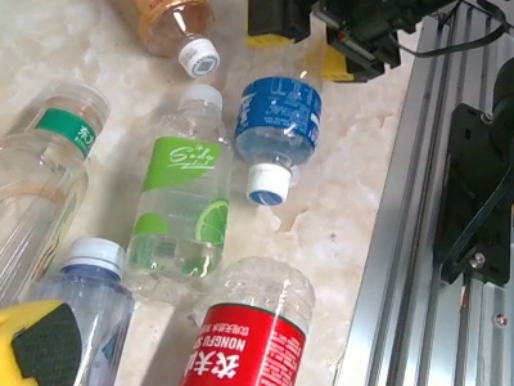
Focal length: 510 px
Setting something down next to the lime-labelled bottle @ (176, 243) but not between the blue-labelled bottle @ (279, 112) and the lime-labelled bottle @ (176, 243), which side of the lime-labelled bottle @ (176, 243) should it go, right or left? left
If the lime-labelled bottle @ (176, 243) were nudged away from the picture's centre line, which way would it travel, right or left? left
